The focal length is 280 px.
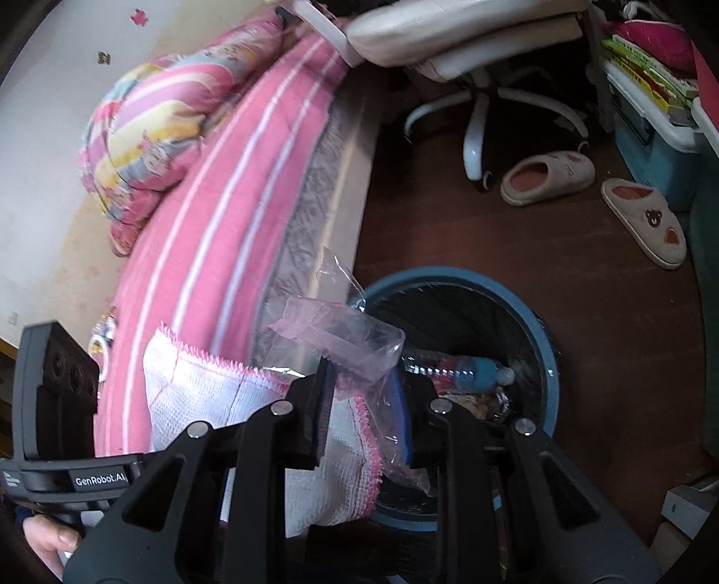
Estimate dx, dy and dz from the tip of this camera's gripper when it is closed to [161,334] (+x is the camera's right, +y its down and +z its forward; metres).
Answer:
(-0.152, -0.001, 0.040)

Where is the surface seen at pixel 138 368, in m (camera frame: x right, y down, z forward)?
(-0.293, 0.107, 0.268)

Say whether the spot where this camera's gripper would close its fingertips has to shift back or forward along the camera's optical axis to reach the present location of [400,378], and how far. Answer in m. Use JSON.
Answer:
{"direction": "back", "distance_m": 0.026}

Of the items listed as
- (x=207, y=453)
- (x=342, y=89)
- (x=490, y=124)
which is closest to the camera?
(x=207, y=453)

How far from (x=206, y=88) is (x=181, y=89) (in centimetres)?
6.8

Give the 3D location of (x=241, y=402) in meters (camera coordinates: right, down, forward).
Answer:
(-0.073, 0.070, 0.148)

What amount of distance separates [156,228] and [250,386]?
1.856 feet

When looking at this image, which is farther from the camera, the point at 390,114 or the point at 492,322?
the point at 390,114

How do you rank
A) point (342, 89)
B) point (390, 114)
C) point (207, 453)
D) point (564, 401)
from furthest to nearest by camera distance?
point (390, 114)
point (342, 89)
point (564, 401)
point (207, 453)

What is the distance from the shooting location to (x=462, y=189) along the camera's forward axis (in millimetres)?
671

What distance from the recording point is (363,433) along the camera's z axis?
0.128m

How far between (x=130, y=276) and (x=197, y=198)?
0.383 m

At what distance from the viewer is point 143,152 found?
438 mm

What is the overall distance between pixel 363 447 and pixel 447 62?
20.02 inches

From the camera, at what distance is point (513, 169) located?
0.563m

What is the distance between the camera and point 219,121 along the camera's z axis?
544 millimetres

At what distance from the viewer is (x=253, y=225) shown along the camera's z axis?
1.230 ft

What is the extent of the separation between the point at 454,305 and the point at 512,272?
294mm

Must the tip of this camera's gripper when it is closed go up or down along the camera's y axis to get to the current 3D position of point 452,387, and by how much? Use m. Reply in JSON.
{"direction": "down", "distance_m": 0.096}

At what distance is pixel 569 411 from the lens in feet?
1.150

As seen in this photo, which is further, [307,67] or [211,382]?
[307,67]

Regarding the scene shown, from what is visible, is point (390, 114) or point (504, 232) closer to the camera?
point (504, 232)

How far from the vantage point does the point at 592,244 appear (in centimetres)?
42.2

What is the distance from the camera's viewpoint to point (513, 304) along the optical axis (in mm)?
221

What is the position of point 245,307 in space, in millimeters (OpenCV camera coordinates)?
(-156, 27, 354)

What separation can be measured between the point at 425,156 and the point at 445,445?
88.5 cm

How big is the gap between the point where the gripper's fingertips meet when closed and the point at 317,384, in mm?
35
